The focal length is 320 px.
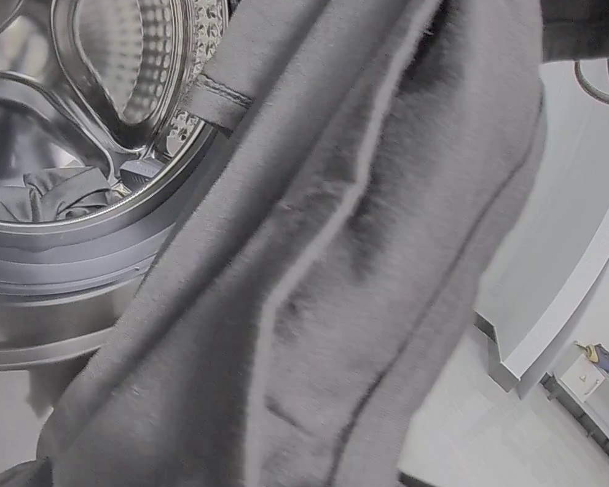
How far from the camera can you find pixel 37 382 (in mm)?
187

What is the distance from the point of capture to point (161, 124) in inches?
19.42

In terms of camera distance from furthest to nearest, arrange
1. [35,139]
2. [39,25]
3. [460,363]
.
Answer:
[460,363], [35,139], [39,25]

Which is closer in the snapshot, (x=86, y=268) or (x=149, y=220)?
(x=86, y=268)

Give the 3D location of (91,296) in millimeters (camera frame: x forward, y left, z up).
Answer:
(213, 167, -39)

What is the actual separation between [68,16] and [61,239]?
30.7 centimetres

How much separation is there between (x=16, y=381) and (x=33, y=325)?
0.054 m

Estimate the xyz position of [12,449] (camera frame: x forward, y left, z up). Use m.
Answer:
(0.183, 0.278, -0.203)

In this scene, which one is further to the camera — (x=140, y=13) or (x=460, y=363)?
(x=460, y=363)

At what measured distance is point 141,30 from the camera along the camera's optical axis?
39.8 cm

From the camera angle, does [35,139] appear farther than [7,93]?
Yes

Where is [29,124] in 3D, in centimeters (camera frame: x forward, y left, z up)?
(32.3, 35.3, 18.5)

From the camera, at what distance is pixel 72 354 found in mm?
209

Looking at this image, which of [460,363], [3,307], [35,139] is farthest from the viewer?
[460,363]

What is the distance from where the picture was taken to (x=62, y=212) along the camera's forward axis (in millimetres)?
310

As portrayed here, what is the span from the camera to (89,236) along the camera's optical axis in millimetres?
237

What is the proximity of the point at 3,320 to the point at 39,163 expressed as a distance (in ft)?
1.025

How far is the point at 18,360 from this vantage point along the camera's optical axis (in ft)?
0.552

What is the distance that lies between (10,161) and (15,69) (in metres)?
0.133

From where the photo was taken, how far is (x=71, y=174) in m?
0.352

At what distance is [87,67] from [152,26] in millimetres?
117

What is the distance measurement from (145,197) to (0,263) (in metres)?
0.153

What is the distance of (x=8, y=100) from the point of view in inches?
10.93
